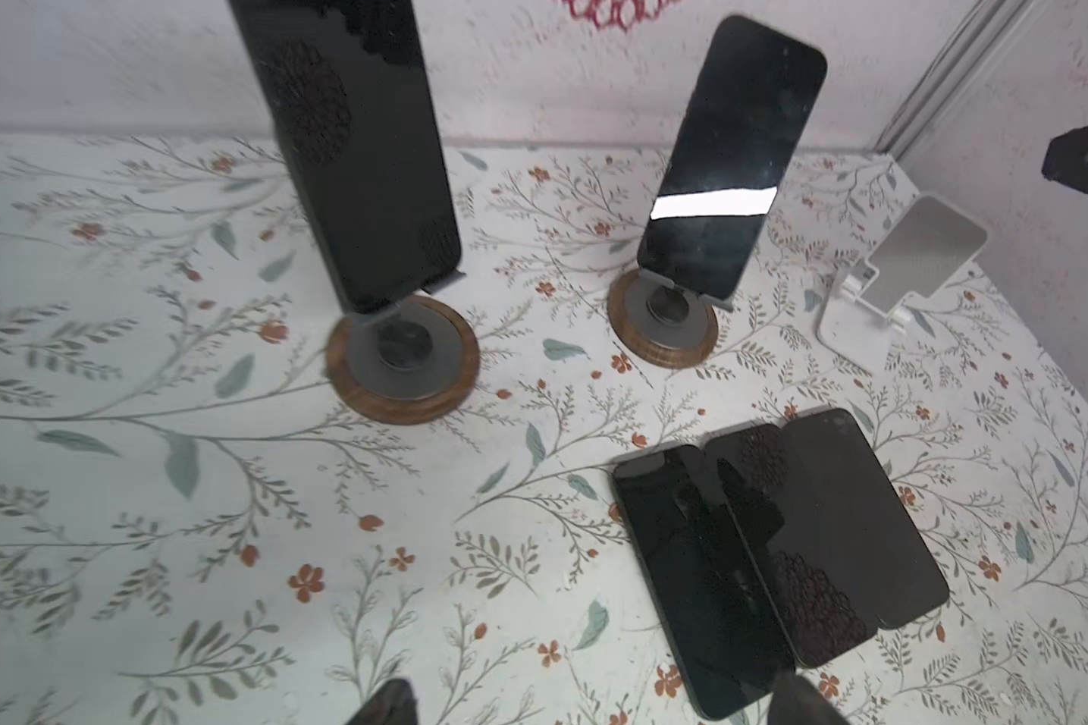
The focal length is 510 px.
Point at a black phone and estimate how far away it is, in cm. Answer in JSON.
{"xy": [327, 18], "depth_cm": 20.0}
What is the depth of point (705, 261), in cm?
34.2
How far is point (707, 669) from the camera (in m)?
0.29
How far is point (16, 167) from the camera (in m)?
0.32
